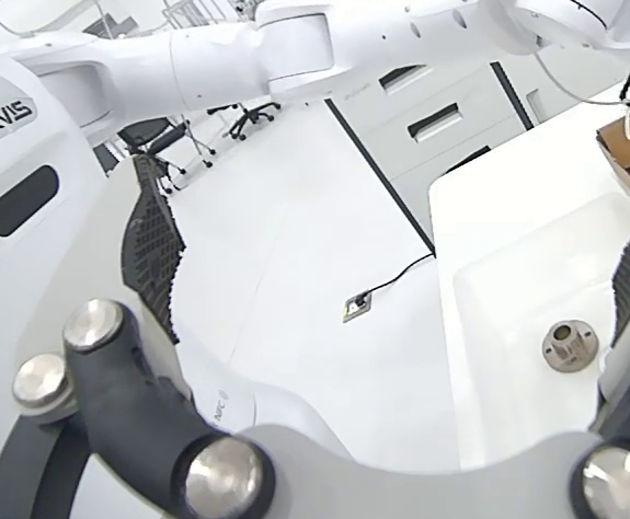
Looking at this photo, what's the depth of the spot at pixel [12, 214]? I'd say 0.39 metres.
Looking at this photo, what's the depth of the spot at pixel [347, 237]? I'd say 2.55 metres.
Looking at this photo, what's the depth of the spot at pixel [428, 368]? I'd say 1.61 metres.
